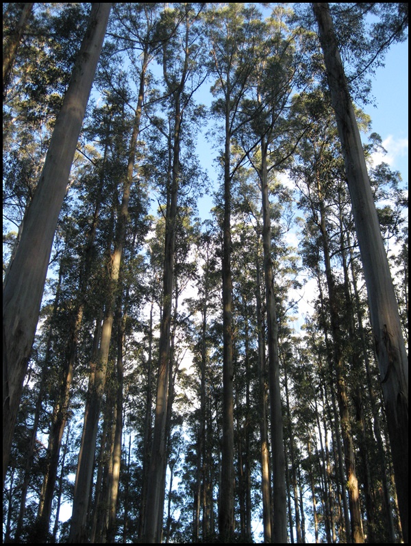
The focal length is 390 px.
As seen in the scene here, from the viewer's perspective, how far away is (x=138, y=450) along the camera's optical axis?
1006 inches

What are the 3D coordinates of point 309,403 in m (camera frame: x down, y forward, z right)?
(6.10, 18.30, 4.90)

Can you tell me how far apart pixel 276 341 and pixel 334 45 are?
709 cm

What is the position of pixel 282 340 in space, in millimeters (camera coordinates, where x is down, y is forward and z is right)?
(3461, 20109, 3973)

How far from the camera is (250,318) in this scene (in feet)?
56.0

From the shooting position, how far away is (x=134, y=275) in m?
10.9

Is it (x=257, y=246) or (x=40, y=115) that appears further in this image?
(x=257, y=246)

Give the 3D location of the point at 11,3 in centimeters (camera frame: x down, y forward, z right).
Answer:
(-555, 804, -400)

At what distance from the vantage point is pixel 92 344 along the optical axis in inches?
543

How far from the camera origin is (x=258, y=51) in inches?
614

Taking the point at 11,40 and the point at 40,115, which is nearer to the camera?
the point at 11,40

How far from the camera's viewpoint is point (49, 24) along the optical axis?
9.41 metres

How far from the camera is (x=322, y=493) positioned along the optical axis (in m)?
22.3

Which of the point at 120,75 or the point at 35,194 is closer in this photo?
the point at 35,194

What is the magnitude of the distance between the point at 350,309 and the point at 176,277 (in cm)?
747

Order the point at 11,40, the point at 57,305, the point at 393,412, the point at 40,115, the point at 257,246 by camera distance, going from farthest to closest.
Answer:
1. the point at 257,246
2. the point at 57,305
3. the point at 40,115
4. the point at 11,40
5. the point at 393,412

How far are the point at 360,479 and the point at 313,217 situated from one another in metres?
11.3

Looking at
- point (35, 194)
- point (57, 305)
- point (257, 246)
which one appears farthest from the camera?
point (257, 246)

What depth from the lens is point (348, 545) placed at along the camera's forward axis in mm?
5035

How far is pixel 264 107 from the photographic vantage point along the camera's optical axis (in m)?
14.2

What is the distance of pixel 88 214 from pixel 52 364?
5254 millimetres

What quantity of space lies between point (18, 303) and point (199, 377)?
18063 mm

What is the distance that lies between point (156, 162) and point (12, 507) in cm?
1412
